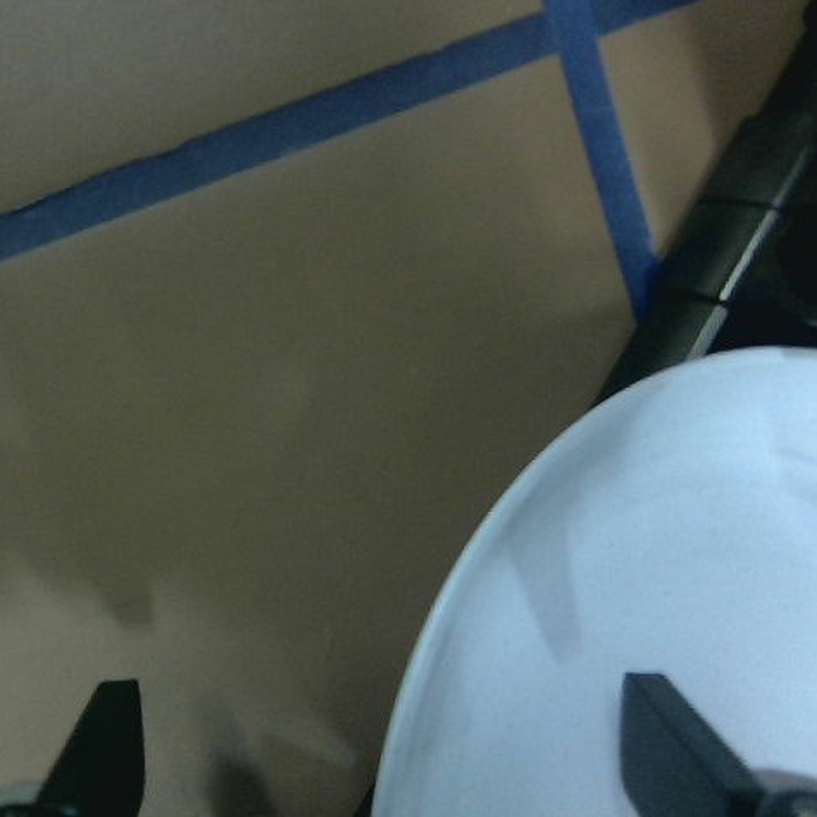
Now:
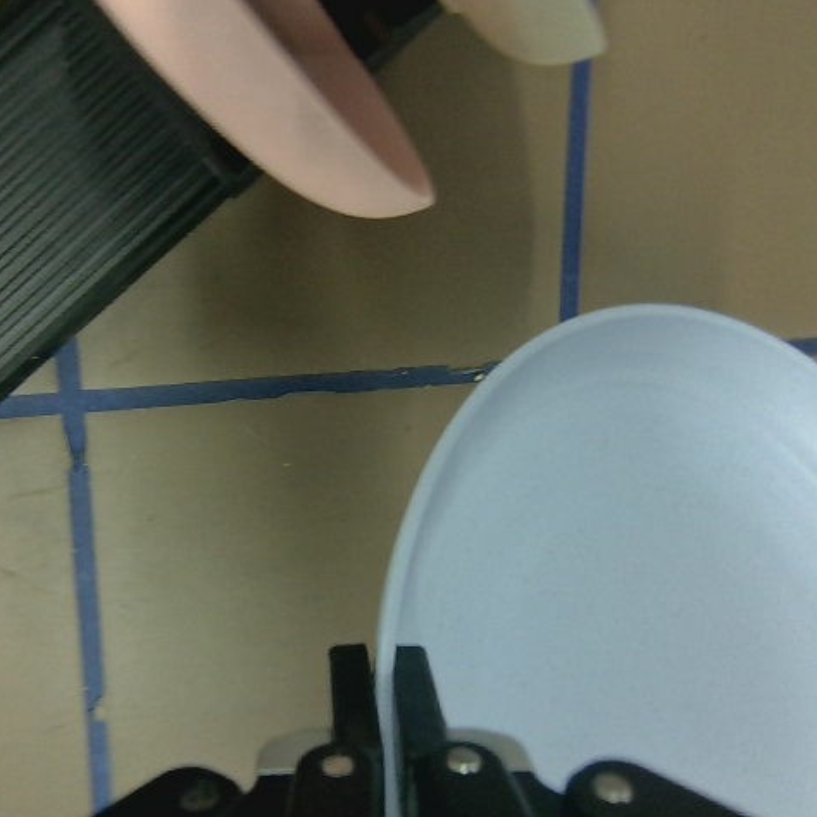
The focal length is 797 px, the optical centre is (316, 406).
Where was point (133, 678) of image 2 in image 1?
out of view
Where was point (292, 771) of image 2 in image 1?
on the gripper
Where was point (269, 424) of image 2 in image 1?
out of view
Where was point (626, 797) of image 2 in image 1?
on the gripper
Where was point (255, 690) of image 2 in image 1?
out of view
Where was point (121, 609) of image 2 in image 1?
out of view
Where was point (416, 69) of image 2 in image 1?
out of view
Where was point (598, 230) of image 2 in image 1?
out of view
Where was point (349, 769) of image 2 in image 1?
on the gripper
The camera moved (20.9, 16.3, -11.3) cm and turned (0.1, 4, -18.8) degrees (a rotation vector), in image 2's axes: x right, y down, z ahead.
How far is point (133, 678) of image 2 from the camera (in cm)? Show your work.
Match in image 1: out of view, so can't triangulate
Depth ≈ 38.5 cm
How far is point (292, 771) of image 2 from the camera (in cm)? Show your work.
Match in image 1: it moves with the camera, so can't triangulate
Depth ≈ 11.5 cm
